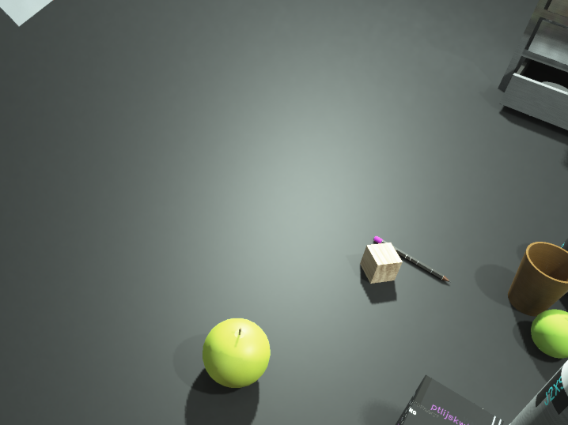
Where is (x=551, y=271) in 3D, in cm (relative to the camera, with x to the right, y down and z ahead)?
(37.4, 8.2, 71.9)

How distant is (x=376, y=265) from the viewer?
2.272 ft

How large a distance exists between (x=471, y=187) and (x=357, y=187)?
222 mm

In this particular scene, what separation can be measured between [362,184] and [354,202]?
5.7cm

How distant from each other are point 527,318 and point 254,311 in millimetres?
378

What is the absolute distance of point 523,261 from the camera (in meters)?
0.69

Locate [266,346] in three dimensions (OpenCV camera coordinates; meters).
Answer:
(-0.018, 0.143, 0.548)

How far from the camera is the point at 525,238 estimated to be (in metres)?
0.84

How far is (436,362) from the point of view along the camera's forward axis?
0.63 metres

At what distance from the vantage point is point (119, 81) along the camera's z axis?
1.02 metres

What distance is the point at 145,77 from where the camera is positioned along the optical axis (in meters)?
1.05

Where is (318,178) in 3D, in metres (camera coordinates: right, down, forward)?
(0.059, -0.059, 0.878)

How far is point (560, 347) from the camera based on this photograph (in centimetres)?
63.2

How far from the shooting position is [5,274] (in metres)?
0.63

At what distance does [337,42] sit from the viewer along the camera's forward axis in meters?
1.34
